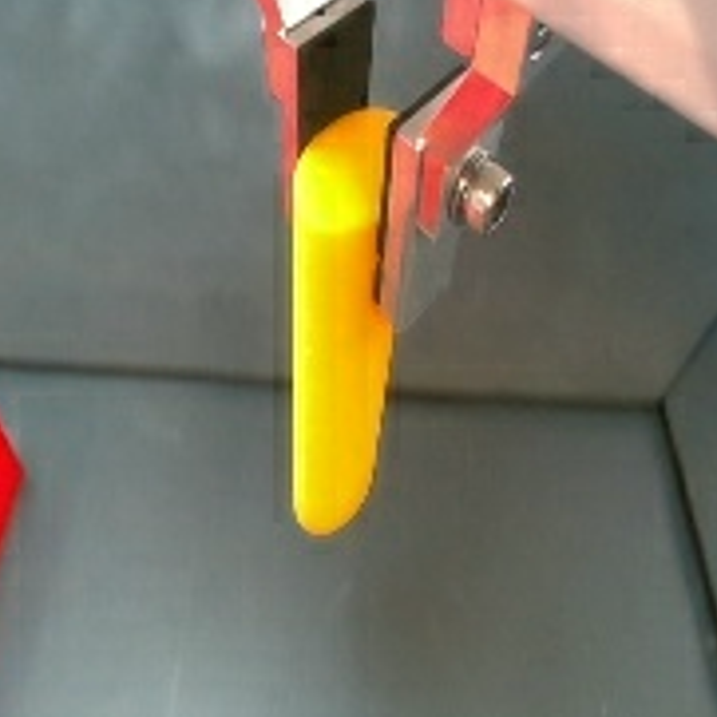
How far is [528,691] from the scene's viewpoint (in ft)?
0.914

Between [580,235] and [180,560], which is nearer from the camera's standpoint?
[180,560]

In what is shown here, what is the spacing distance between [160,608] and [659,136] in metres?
0.308

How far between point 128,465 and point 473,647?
18.9 cm

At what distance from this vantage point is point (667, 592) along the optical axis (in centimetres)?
30.5

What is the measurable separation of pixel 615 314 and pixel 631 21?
29.9cm

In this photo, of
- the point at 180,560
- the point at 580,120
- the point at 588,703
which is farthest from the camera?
the point at 580,120

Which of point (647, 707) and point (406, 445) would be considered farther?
point (406, 445)

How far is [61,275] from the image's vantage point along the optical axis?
0.344 metres

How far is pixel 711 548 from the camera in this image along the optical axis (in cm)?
30.3

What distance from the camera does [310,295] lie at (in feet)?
0.453

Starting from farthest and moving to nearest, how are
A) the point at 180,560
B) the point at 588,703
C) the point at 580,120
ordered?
the point at 580,120 → the point at 180,560 → the point at 588,703

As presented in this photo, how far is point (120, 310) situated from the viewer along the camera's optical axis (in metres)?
0.347

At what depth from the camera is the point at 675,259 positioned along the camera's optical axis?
338mm

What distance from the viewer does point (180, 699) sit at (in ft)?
0.882

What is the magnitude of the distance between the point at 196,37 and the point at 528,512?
0.256m

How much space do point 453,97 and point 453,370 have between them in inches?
9.89

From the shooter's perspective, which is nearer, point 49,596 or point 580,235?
point 49,596

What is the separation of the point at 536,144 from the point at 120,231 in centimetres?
22.8

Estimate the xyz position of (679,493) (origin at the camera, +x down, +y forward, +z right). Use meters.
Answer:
(0.053, 0.333, 0.168)

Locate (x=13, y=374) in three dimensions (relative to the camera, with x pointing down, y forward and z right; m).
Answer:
(0.007, 0.352, -0.203)

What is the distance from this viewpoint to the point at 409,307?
0.429ft

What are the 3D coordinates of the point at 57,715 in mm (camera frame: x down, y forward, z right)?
(118, 262, -132)
